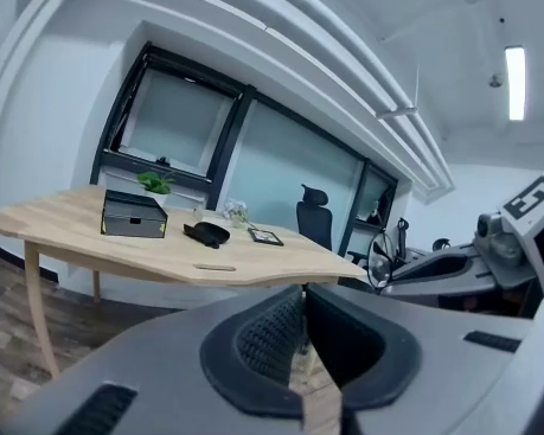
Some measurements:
[request] Which sits further from the lens, the spot at column 187, row 106 or the spot at column 373, row 229?
[reply] The spot at column 373, row 229
[request] i need the depth for the spot at column 198, row 273
[reply] 47 centimeters
[request] The spot at column 417, row 241 is it farther from camera than the spot at column 225, row 109? (yes/no)
[reply] Yes
